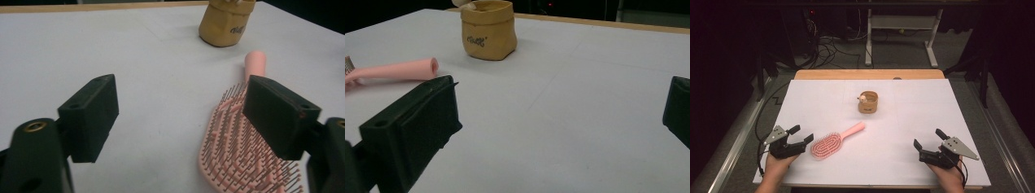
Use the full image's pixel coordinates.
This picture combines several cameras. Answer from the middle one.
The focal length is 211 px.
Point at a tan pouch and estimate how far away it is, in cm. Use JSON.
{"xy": [487, 30], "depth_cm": 29.4}
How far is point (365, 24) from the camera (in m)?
1.076
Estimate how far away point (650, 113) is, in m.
0.209
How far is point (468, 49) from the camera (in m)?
0.326
